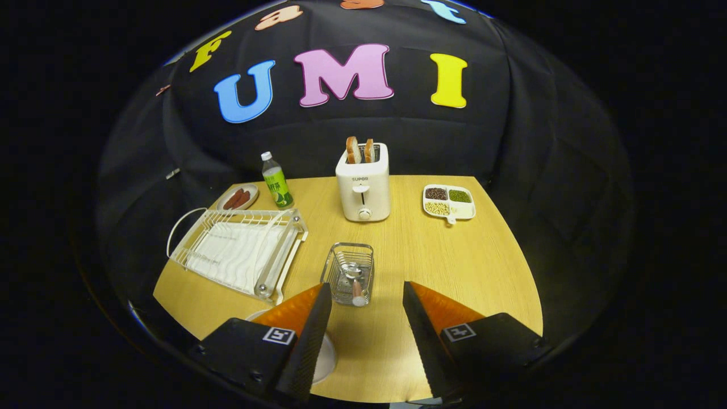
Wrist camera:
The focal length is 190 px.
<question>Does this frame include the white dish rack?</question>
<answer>Yes.</answer>
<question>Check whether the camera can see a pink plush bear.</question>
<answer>No.</answer>
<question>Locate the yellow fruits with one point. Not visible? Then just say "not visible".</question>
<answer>not visible</answer>
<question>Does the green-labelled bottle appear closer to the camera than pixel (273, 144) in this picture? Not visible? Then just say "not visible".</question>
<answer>Yes.</answer>
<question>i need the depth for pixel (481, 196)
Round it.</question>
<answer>53 centimetres.</answer>
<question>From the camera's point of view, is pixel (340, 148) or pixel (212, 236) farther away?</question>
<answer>Pixel (340, 148).</answer>
